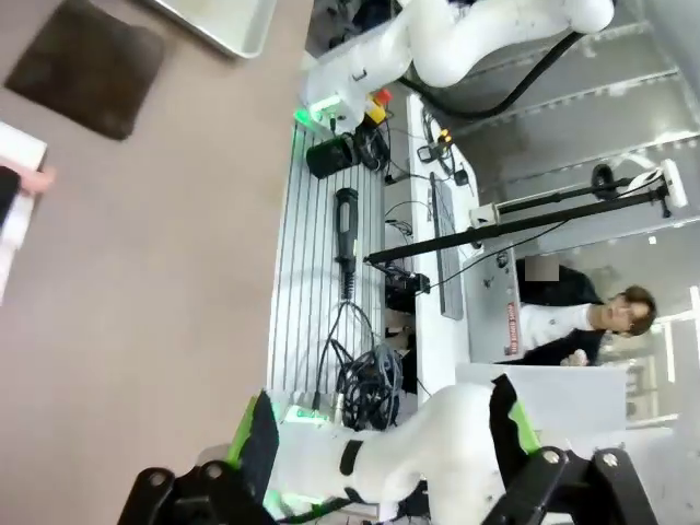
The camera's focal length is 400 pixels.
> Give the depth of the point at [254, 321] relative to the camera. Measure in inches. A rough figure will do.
Close to 19 in.
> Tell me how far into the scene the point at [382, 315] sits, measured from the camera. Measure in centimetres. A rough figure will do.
Around 100 cm.
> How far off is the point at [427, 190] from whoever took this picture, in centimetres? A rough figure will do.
About 112 cm.
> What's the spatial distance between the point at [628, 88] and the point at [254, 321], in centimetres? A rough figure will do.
Roughly 334 cm.
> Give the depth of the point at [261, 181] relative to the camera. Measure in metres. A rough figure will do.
About 0.55 m from the camera.
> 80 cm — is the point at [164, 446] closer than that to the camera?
yes
